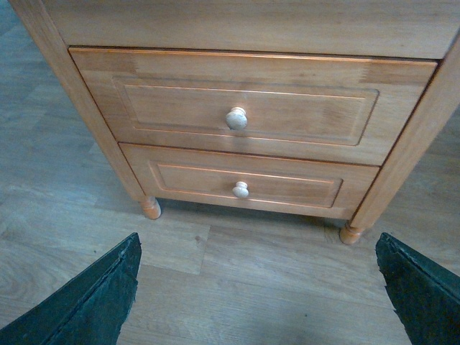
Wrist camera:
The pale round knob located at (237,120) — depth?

That's 31.7 cm.

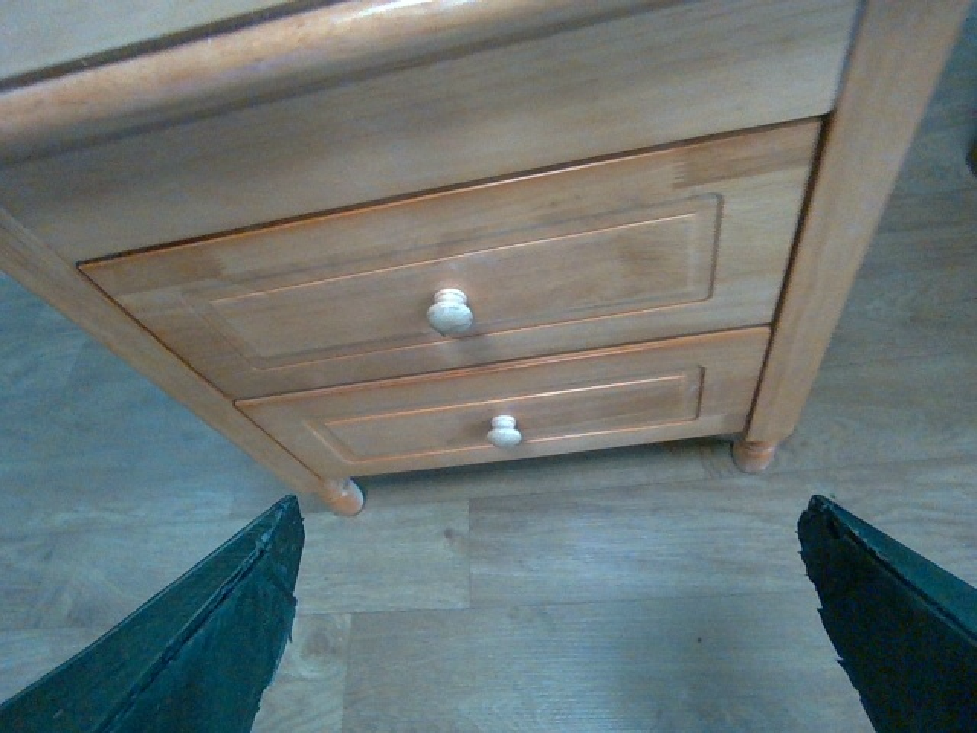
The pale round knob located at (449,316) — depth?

That's 32.1 cm.

